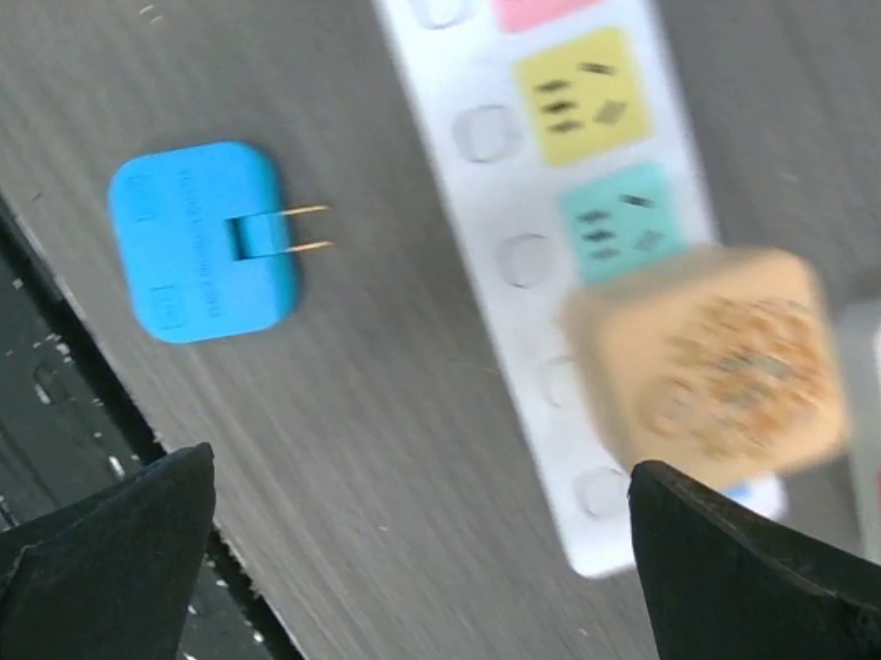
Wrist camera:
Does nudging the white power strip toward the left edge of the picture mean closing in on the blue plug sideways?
yes
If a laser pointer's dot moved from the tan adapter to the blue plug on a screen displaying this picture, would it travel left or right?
left
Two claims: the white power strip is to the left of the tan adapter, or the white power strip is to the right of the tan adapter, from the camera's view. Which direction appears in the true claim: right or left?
left
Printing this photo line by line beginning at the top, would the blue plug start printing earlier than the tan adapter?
yes
